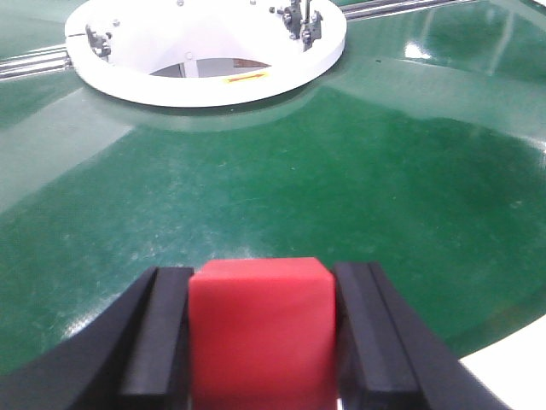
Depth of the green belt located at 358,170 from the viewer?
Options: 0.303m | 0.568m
0.568m
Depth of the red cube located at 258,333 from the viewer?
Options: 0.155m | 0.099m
0.099m
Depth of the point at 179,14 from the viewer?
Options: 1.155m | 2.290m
1.155m
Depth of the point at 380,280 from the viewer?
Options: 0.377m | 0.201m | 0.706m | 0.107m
0.107m
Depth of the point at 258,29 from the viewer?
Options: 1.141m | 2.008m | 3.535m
1.141m
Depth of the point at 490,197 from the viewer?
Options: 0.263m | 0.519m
0.519m
